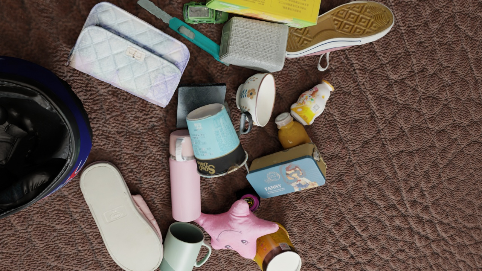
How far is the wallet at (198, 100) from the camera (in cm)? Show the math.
Endpoints: (177, 103), (224, 103)
Actual span ~ 9.6 cm
Span in pixels = 224 - 177 = 47 px
Focal length ~ 350 px
Distance = focal length * actual span / span in pixels = 350 * 9.6 / 47 = 71.5 cm
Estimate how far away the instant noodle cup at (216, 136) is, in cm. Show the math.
Endpoints: (200, 107), (226, 173)
Actual span ~ 14.3 cm
Span in pixels = sqrt((226 - 200)**2 + (173 - 107)**2) = 71 px
Distance = focal length * actual span / span in pixels = 350 * 14.3 / 71 = 70.5 cm
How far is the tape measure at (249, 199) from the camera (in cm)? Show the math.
Endpoints: (238, 189), (258, 207)
Actual span ~ 6.4 cm
Span in pixels = sqrt((258 - 238)**2 + (207 - 189)**2) = 27 px
Distance = focal length * actual span / span in pixels = 350 * 6.4 / 27 = 83.0 cm
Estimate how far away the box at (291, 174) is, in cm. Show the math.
Endpoints: (249, 183), (324, 161)
Actual span ~ 17.8 cm
Span in pixels = sqrt((324 - 249)**2 + (183 - 161)**2) = 78 px
Distance = focal length * actual span / span in pixels = 350 * 17.8 / 78 = 79.9 cm
